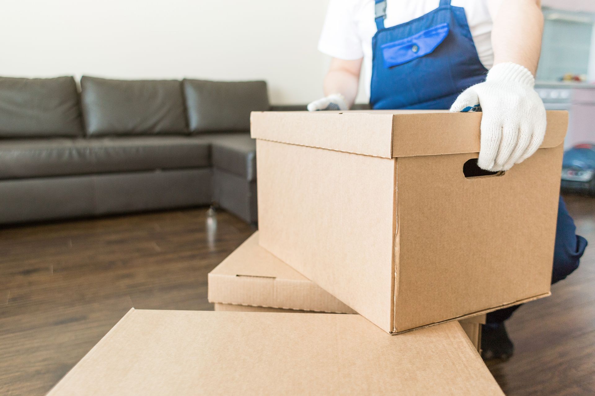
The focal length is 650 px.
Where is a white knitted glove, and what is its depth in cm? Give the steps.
Position in the image: (505, 116)
Edges: (503, 64), (509, 168)
Apparent span = sqrt((509 - 503)**2 + (168 - 64)**2) = 104 px
True span ~ 16.1 cm
Depth = focal length * true span / apparent span = 650 * 16.1 / 104 = 100.6 cm
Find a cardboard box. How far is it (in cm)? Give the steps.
Position in the image: (406, 212)
Edges: (258, 177), (553, 246)
Apparent span = sqrt((553 - 258)**2 + (246 - 177)**2) = 303 px
True span ~ 48.4 cm
Depth = focal length * true span / apparent span = 650 * 48.4 / 303 = 103.8 cm
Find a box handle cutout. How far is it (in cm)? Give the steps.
Position in the image: (477, 170)
Edges: (463, 167), (501, 175)
Apparent span = sqrt((501 - 463)**2 + (175 - 167)**2) = 39 px
True span ~ 7.6 cm
Depth = focal length * true span / apparent span = 650 * 7.6 / 39 = 126.7 cm
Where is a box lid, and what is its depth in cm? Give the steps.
Position in the image: (386, 131)
Edges: (250, 129), (565, 133)
Apparent span = sqrt((565 - 250)**2 + (133 - 129)**2) = 315 px
True span ~ 47.5 cm
Depth = focal length * true span / apparent span = 650 * 47.5 / 315 = 98.0 cm
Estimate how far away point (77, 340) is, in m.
1.605
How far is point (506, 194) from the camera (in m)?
1.048
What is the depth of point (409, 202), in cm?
96.0
